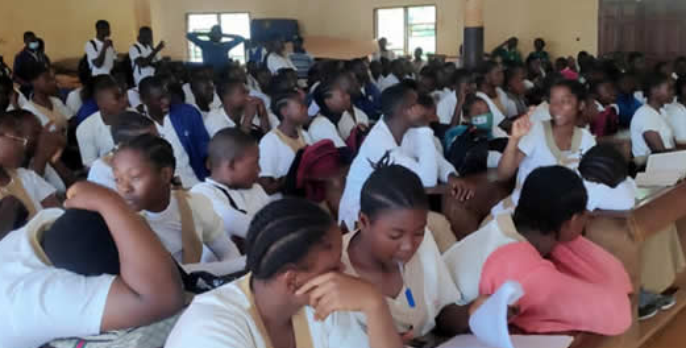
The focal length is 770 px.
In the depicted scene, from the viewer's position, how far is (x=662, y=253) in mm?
3913

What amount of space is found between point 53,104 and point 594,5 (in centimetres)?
968

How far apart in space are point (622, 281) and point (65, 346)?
4.84ft

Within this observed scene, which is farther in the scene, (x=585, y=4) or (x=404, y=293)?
(x=585, y=4)

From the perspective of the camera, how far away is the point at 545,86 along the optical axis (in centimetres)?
705

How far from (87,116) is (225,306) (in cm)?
430

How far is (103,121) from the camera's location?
195 inches

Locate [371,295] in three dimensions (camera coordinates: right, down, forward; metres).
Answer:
(0.06, 0.23, 1.49)

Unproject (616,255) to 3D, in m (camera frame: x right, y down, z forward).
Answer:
(1.16, 0.34, 3.23)

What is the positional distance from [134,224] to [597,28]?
12.4 meters

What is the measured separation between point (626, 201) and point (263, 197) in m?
1.51

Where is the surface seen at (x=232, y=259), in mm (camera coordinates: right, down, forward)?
(-383, 295, 2707)

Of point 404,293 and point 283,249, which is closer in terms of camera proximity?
point 283,249

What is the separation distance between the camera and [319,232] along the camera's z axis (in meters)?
1.49

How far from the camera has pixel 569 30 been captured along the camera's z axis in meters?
13.2

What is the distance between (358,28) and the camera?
1591 centimetres

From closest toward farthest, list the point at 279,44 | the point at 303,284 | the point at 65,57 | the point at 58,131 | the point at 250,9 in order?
1. the point at 303,284
2. the point at 58,131
3. the point at 279,44
4. the point at 65,57
5. the point at 250,9

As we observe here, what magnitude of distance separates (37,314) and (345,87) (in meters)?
3.89

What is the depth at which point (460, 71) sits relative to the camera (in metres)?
6.81

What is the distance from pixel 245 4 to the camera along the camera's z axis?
17.1 m

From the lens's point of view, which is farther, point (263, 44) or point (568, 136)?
point (263, 44)

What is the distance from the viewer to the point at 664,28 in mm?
12330

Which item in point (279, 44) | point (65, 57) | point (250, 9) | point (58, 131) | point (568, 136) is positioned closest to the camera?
point (568, 136)
